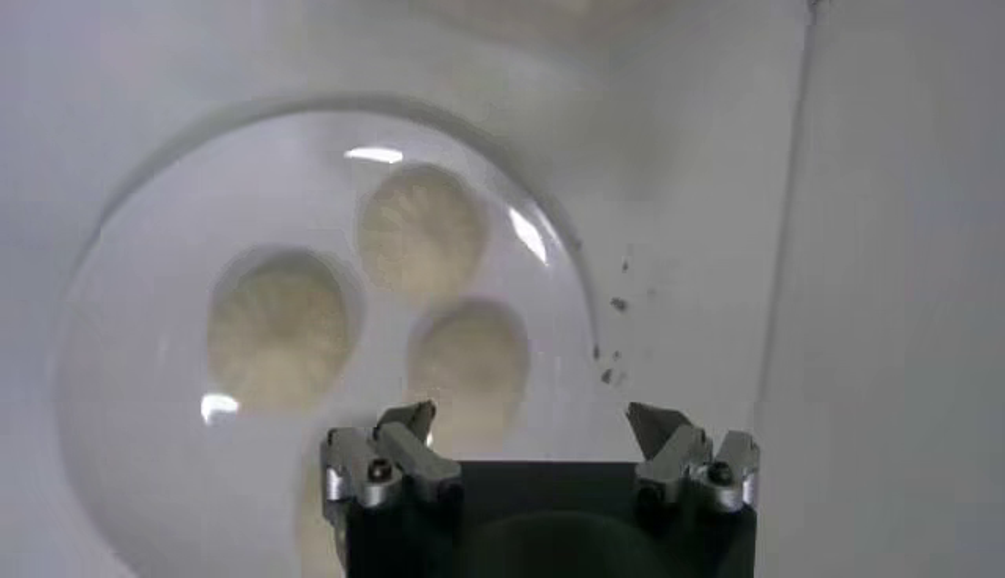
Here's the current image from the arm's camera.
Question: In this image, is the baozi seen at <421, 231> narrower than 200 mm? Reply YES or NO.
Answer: YES.

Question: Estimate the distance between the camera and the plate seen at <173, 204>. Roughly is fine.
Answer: Maybe 284 mm.

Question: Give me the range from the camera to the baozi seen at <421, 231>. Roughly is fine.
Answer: Its depth is about 335 mm.

